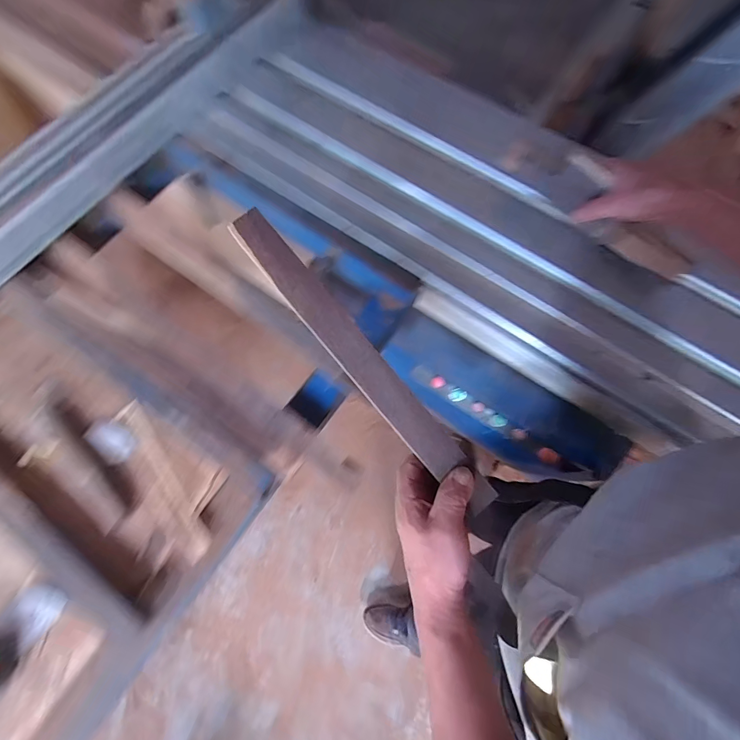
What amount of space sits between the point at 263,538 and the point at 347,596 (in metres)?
0.325

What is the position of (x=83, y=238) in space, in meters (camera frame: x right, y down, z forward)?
(-0.462, -0.213, 0.595)

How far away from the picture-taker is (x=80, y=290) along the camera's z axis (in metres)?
0.567

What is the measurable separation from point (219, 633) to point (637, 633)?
1.318 meters

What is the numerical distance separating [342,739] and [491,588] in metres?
1.073

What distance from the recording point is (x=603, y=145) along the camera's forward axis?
2.248 feet

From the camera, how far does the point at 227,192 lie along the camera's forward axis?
2.028 ft

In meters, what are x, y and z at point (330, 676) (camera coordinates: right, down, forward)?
(-0.121, 0.926, 1.117)

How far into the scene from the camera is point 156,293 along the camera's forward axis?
580 millimetres

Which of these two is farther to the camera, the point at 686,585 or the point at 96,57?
the point at 96,57

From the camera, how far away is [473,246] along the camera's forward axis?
579 mm

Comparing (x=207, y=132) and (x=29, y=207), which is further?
(x=207, y=132)

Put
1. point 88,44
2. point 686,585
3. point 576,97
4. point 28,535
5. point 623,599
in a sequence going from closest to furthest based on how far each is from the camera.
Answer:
point 686,585
point 623,599
point 28,535
point 576,97
point 88,44

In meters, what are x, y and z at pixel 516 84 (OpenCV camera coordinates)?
(0.282, -0.552, 0.712)

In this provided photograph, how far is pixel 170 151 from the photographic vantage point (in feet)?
2.100

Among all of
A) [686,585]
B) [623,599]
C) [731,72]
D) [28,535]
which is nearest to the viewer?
[686,585]

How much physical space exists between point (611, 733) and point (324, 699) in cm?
126.5

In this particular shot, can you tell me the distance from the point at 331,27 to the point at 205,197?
16.76 inches

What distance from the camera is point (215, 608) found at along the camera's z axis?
1157mm

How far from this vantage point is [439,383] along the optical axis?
791 mm

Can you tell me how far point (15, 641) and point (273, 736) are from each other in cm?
98.4

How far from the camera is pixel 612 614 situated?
0.206 metres
